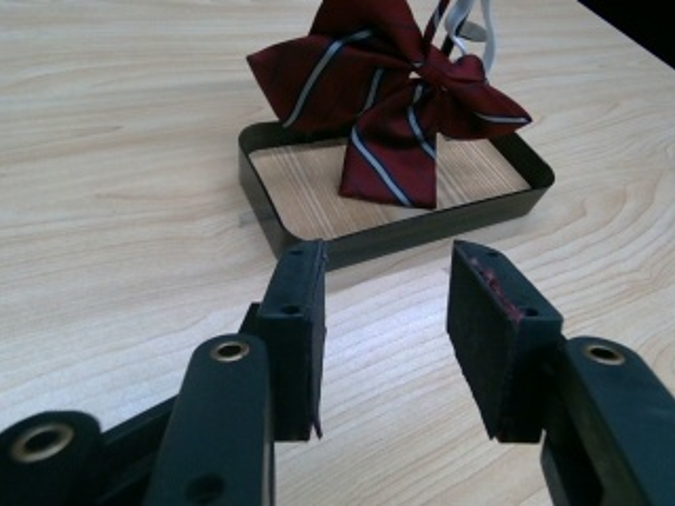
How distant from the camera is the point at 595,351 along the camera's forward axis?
69 mm

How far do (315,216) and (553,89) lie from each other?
0.321 meters

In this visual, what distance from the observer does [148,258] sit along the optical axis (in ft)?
0.794

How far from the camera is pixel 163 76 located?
1.106 feet

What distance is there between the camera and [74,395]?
0.637 feet

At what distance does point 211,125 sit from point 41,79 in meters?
0.117

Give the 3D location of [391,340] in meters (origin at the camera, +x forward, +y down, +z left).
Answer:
(0.241, 0.046, -0.028)

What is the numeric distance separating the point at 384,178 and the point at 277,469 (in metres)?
0.171

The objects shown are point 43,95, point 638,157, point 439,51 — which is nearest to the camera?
point 439,51

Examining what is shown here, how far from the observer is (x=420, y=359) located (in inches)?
9.36

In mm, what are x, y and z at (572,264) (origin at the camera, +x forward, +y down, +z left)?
(303, 8, -157)

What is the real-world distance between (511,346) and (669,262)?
326mm

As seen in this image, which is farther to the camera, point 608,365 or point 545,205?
point 545,205

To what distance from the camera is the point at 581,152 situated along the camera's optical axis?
389mm

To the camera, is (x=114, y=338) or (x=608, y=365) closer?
(x=608, y=365)

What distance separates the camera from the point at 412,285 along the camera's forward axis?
26.6 cm

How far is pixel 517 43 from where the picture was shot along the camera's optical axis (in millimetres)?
497
